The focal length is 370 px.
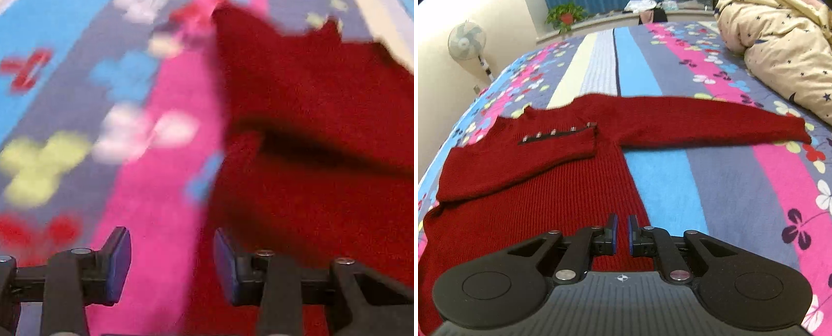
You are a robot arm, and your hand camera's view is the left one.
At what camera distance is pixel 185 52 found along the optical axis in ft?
1.30

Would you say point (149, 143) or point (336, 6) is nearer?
point (149, 143)

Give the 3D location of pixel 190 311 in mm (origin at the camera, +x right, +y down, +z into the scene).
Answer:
(-10, 91, 219)

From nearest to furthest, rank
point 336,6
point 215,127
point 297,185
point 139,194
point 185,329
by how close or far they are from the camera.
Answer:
point 185,329
point 139,194
point 297,185
point 215,127
point 336,6

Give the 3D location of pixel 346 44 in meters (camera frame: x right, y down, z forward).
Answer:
(0.203, -0.175, 0.479)

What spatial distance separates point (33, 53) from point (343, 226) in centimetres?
33.2

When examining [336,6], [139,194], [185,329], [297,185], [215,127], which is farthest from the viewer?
[336,6]

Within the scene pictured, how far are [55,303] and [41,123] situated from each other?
0.786ft

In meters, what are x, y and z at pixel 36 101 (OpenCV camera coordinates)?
(-0.148, -0.057, 0.290)

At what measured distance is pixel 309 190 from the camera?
0.30 m

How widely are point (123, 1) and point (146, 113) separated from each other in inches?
8.36

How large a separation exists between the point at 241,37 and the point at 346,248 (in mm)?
225

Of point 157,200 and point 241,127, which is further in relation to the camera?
point 241,127

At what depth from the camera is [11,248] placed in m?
0.21

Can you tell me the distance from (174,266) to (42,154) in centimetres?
13.1

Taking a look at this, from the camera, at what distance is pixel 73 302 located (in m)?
0.07

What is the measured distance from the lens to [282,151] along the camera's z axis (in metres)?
0.31

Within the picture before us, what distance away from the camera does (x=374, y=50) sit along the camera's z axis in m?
0.49

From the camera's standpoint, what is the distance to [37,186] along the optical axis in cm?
24.3

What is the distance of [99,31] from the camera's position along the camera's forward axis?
1.237 ft

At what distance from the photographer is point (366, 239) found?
28.1 centimetres

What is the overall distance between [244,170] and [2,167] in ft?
0.59
